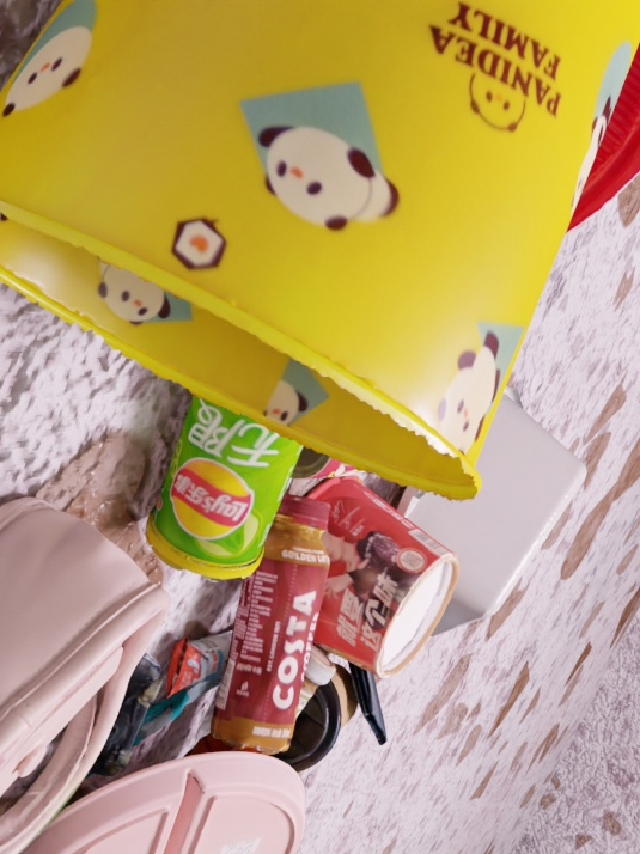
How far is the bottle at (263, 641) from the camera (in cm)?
76.5
